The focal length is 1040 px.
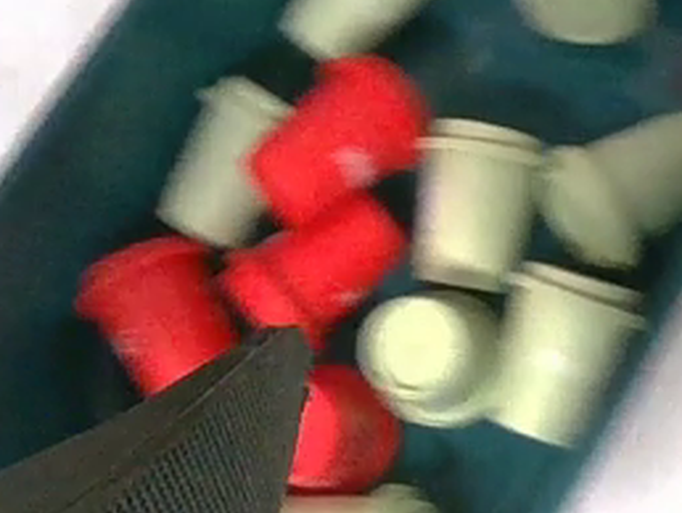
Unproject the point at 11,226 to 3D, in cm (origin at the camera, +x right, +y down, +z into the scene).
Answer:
(-8.3, -0.8, 28.4)

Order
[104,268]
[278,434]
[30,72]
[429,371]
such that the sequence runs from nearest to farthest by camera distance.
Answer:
[278,434] < [429,371] < [104,268] < [30,72]

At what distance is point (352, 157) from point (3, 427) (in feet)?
0.372

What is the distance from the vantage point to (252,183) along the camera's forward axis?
30.2 centimetres

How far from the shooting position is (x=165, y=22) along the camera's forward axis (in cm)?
29.1

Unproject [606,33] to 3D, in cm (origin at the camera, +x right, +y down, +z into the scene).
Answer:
(7.7, -6.5, 29.3)

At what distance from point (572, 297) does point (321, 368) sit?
69 millimetres

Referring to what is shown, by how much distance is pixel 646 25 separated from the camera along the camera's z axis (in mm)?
302

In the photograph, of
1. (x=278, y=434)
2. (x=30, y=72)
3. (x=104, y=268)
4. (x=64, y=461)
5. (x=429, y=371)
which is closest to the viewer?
(x=64, y=461)

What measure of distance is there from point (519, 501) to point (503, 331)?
0.150ft

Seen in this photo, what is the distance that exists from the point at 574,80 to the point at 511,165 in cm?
4.8

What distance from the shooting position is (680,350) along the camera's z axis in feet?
0.910

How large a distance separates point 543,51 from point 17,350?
172 millimetres

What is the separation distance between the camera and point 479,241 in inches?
10.80

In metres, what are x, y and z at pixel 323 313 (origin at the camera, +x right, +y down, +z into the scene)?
(-0.004, 0.015, 0.280)

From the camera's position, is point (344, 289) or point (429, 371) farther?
point (344, 289)

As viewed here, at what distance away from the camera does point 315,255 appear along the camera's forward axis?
282mm

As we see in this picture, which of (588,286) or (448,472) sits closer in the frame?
(588,286)

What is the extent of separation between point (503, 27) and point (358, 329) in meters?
0.104

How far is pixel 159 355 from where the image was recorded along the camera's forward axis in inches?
11.60

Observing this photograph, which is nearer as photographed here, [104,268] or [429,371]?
[429,371]

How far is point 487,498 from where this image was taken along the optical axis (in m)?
0.279

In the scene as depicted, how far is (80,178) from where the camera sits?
11.60 inches
